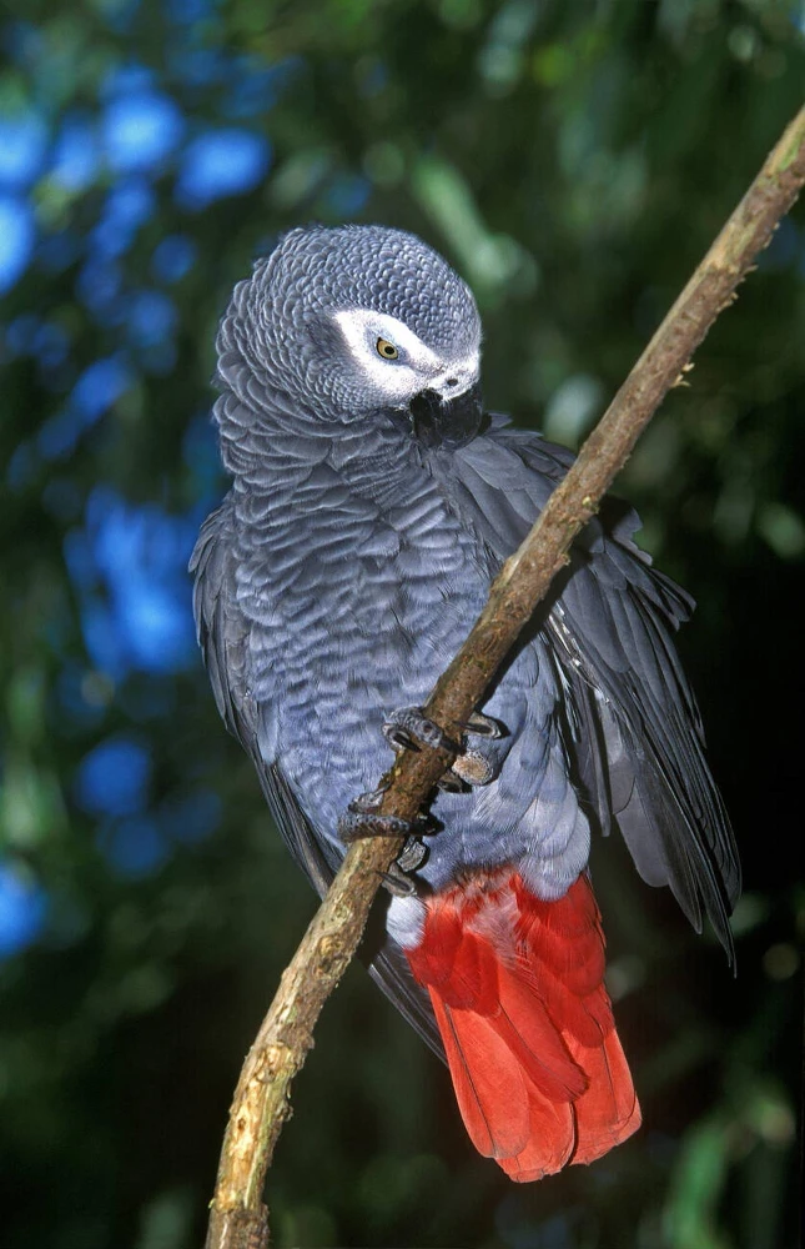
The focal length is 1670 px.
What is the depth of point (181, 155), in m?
0.568
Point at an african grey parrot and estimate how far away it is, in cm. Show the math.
Location: (386, 623)
Opposite edges: (296, 234), (603, 1148)
Size in pixels = √((603 − 296)² + (1148 − 234)²) = 964 px
Actual size ≈ 30.0 cm
Depth = focal length × actual size / size in pixels = 1670 × 30.0 / 964 = 52.0 cm
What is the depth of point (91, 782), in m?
0.563
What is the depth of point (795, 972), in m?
0.556
